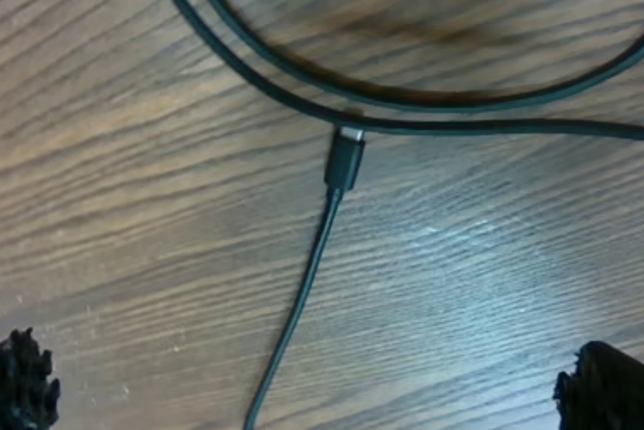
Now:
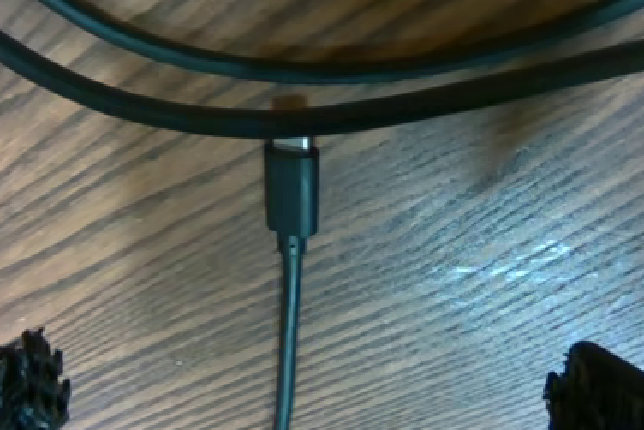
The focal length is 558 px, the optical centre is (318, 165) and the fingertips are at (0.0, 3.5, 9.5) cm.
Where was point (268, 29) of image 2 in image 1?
[352, 69]
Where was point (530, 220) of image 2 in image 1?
[474, 206]
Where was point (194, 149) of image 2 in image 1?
[291, 126]
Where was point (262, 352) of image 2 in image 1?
[294, 262]
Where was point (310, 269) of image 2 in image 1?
[340, 212]
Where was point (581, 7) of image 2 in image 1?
[523, 93]
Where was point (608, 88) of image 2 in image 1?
[530, 139]
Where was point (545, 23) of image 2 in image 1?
[503, 97]
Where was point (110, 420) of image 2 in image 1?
[176, 295]
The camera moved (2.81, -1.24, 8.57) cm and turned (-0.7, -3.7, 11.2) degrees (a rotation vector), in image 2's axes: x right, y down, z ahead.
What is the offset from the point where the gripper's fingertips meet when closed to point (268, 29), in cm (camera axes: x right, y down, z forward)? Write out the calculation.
Same point in image 1: (352, 69)
Lens distortion: small
Corrected for the turn = (352, 69) rotated by (0.7, 3.7, -11.2) degrees = (368, 53)
Shift in x = 368 − 268 = 100 px
Pixels from centre = 368 − 318 = 50 px
Depth = (focal length × move right − pixels from centre × move ahead) ÷ shift = (558 × 2.81 − 50 × 8.57) ÷ 100 = (1567.98 − 428.5) ÷ 100 = 1139.48 ÷ 100 = 11.4 cm
Right of the camera = (x − centre x) × depth ÷ focal length = (268 − 318) × 11.4 ÷ 558 = -1.0 cm
Down from the camera = (y − centre y) × depth ÷ focal length = (29 − 165) × 11.4 ÷ 558 = -2.8 cm
Offset = (right, down, depth) − fingertips = (-1.0, -2.8, 11.4) − (0.0, 3.5, 9.5) = (-1.0, -6.3, 1.9) cm
Would the fingertips close on that exact spot? no
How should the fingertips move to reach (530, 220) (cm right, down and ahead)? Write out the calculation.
Same point in image 1: (474, 206)
Lens distortion: small
Corrected for the turn = (474, 206) rotated by (0.7, 3.7, -11.2) degrees = (518, 165)
Shift in y = 165 − 220 = -55 px
Pixels from centre = 165 − 165 = 0 px
Depth = (focal length × move down − pixels from centre × move ahead) ÷ shift = (558 × (-1.24) − 0 × 8.57) ÷ (-55) = (-691.92 − 0) ÷ (-55) = -691.92 ÷ (-55) = 12.6 cm
Right of the camera = (x − centre x) × depth ÷ focal length = (530 − 318) × 12.6 ÷ 558 = 4.8 cm
Down from the camera = (y − centre y) × depth ÷ focal length = (220 − 165) × 12.6 ÷ 558 = 1.2 cm
Offset = (right, down, depth) − fingertips = (4.8, 1.2, 12.6) − (0.0, 3.5, 9.5) = (4.8, -2.3, 3.1) cm
Would the fingertips close on that exact spot? no
